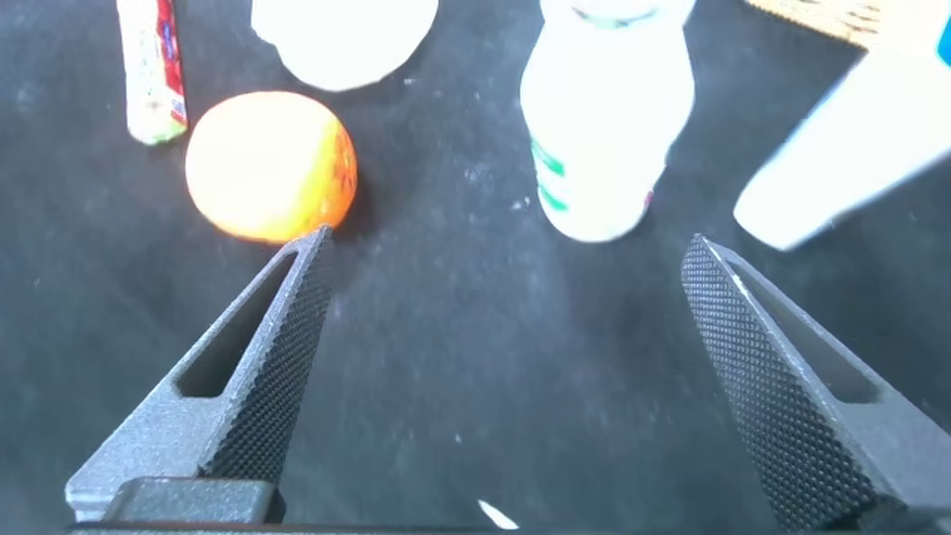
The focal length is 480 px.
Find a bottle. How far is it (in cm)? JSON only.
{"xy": [609, 75], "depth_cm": 11.9}
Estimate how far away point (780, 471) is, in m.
0.08
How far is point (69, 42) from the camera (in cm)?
33.8
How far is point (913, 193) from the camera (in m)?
0.21
